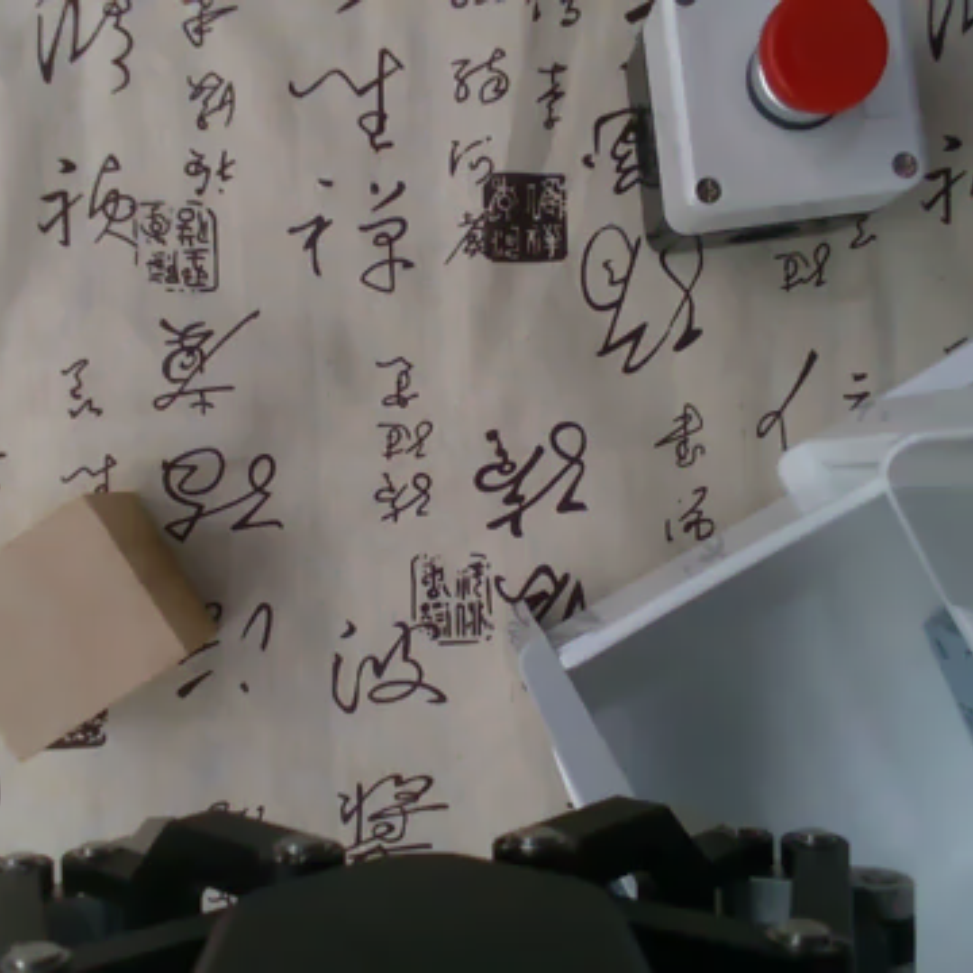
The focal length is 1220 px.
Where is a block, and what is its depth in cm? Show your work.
Location: (68, 617)
Endpoints: (19, 539), (121, 699)
Size in pixels = √((121 - 19)² + (699 - 539)²) = 190 px
True size ≈ 5.3 cm
Distance = focal length · true size / size in pixels = 1220 · 5.3 / 190 = 34.0 cm
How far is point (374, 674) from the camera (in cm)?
39.9
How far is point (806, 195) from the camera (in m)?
0.341
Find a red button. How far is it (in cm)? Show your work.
Location: (831, 77)
Endpoints: (760, 58), (887, 58)
Size in pixels = 887 - 760 = 127 px
True size ≈ 3.2 cm
Distance = focal length · true size / size in pixels = 1220 · 3.2 / 127 = 30.7 cm
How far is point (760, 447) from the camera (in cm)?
40.3
